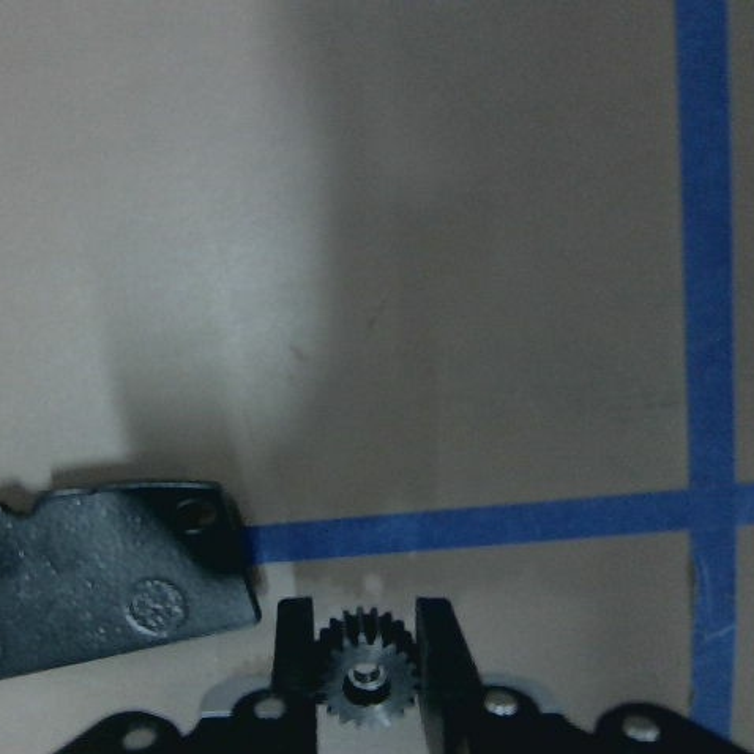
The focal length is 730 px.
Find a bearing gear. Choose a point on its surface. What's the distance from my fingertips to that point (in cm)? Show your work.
Where the fingertips would meet: pixel (363, 643), depth ~ 16.0 cm
Bearing gear: pixel (368, 647), depth ~ 14.2 cm
Forward = object depth - fingertip depth = 14.2 - 16.0 = -1.8 cm
Right of the fingertips ~ 0.0 cm
Down from the fingertips ~ -0.6 cm
Total distance = sqrt(forward**2 + right**2 + down**2) = sqrt((-1.8)**2 + 0.0**2 + (-0.6)**2) = 1.9 cm
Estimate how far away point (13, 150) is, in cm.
15.3
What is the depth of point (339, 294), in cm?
15.7
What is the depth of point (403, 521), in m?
0.170
